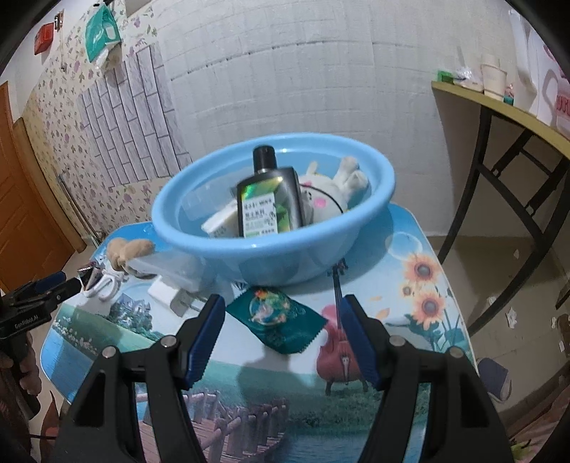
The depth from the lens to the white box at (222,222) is 20.6 cm.
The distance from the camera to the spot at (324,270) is 21.0 cm.
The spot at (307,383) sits 14.1 cm from the camera.
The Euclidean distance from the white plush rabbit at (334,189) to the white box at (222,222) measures 12.4 cm.
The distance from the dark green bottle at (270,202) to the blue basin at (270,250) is 7.5 cm.
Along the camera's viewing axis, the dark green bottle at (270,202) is 19.0 cm out.
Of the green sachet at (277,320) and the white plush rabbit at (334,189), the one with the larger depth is the white plush rabbit.
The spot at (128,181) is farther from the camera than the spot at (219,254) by 75.9 cm.
